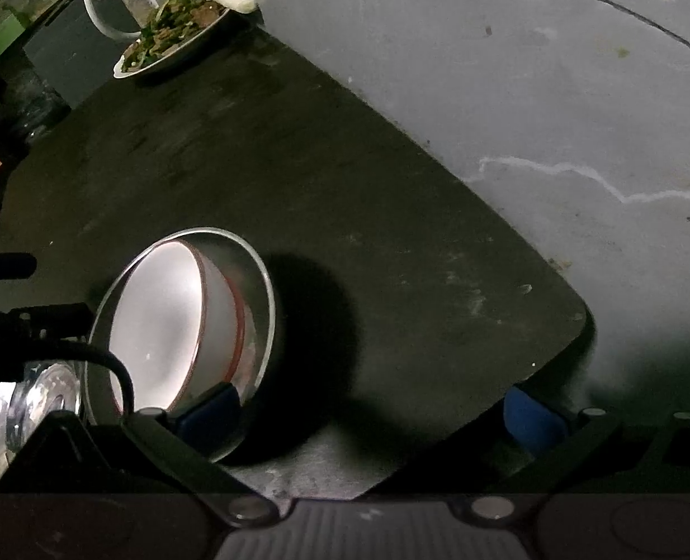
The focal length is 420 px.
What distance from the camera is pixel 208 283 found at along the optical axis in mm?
167

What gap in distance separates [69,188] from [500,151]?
479 millimetres

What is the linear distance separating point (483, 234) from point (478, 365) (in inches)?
2.98

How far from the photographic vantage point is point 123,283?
0.218 metres

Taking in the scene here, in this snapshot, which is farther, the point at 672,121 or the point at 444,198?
the point at 444,198

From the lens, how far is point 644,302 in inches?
5.65

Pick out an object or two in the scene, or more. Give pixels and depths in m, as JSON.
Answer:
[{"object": "nested white bowl", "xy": [166, 330], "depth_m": 0.167}]

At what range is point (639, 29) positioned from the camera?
7.4 cm

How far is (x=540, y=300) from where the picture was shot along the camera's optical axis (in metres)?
0.193

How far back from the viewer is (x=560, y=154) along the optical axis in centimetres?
14.6

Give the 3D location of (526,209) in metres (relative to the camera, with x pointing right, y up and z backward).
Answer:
(0.095, 0.038, -0.199)

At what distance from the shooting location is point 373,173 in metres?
0.267

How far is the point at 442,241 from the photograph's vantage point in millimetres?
227

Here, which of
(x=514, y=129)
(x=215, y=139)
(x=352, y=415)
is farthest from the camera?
(x=215, y=139)

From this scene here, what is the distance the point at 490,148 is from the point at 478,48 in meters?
0.061

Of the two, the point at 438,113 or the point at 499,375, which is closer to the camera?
the point at 499,375

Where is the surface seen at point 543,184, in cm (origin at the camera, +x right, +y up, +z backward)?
(9.1, 4.5, -17.1)

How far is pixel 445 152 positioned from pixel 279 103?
17.6 centimetres
